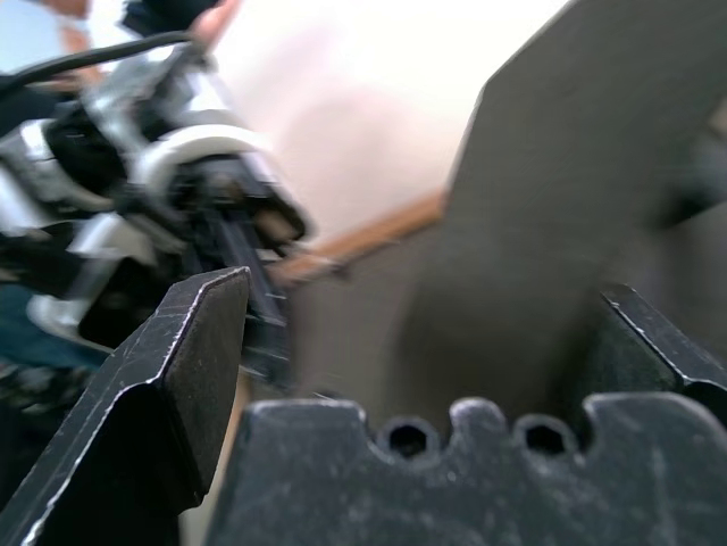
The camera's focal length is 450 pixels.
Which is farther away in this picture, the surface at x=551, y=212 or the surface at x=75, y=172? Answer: The surface at x=75, y=172, I'd say.
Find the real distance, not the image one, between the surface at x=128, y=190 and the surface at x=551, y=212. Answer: Approximately 5.6 inches.
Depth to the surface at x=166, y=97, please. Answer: Roughly 7.8 inches.
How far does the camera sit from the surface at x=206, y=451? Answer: Roughly 2.8 inches from the viewpoint.
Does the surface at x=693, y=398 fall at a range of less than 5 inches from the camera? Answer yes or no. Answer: Yes.
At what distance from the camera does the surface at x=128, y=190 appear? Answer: The depth is 6.4 inches.
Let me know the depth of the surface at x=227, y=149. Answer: 7.1 inches or so.
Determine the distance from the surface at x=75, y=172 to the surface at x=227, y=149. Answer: It comes to 4.6 inches.
